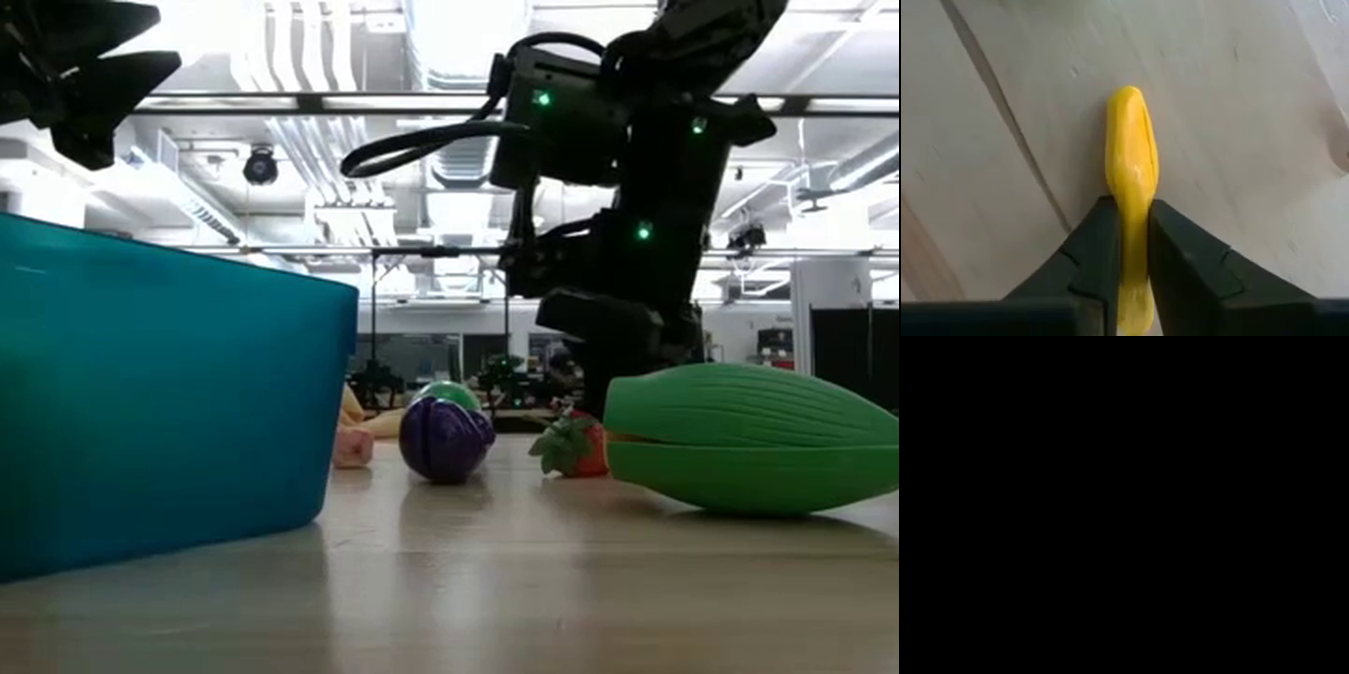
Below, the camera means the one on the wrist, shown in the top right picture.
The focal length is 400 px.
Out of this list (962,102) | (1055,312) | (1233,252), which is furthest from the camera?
(962,102)

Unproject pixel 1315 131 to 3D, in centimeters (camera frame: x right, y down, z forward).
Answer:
(5.4, -1.1, 11.5)

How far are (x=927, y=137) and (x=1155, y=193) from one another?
2.39 inches

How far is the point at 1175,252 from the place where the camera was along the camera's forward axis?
7.8 centimetres

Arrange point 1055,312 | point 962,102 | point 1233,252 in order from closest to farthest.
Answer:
1. point 1055,312
2. point 1233,252
3. point 962,102

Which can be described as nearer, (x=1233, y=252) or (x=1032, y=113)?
(x=1233, y=252)

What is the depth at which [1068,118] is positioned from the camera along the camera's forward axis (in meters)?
0.102

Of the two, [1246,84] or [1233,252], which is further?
[1246,84]

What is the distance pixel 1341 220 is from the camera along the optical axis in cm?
12.0

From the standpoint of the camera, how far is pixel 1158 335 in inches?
4.49

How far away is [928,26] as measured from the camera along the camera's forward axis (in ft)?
0.305

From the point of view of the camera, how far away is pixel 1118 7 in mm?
101

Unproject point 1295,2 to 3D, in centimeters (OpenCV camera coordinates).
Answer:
(4.7, -4.6, 10.9)

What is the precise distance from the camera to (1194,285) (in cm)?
7.0

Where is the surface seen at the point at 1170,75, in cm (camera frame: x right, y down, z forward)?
(1.2, -2.5, 10.5)

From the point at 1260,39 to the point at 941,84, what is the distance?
85mm

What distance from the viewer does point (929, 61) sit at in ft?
0.309

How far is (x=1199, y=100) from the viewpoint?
0.352 feet

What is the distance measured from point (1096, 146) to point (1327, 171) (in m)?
0.067

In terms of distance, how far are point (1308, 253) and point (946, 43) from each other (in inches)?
4.52

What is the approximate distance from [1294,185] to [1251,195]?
0.044 feet

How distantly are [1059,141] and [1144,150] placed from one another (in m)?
0.022

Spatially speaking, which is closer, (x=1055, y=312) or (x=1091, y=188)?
(x=1055, y=312)
